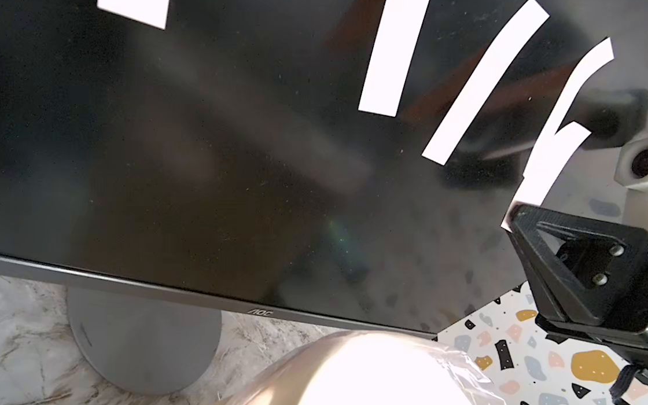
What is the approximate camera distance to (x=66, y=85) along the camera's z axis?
141mm

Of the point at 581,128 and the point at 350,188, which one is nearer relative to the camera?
the point at 350,188

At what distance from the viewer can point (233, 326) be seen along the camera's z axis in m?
0.521

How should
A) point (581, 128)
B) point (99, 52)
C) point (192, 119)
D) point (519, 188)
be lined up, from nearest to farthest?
point (99, 52), point (192, 119), point (581, 128), point (519, 188)

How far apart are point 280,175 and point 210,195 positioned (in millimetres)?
40

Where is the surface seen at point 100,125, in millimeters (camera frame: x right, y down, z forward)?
(-96, -31, 157)

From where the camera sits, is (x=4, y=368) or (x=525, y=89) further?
(x=4, y=368)

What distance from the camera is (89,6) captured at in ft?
0.419

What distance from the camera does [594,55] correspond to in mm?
238

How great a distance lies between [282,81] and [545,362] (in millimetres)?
775

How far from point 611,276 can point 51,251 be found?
0.334m

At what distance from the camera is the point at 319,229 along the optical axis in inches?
10.41

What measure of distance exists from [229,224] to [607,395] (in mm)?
745

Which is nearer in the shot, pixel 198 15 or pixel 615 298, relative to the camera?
pixel 198 15

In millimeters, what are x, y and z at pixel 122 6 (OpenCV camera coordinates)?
(-67, -60, 126)

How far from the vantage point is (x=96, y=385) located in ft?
1.155

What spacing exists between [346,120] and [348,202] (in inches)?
2.44

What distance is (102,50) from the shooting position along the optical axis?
0.138m

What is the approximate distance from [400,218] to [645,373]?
0.180 meters

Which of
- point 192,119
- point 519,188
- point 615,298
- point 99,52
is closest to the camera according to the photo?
point 99,52

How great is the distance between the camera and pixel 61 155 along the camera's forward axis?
6.27 inches

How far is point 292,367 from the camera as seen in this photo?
203mm

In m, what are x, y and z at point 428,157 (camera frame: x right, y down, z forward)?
(0.060, -0.024, 0.249)
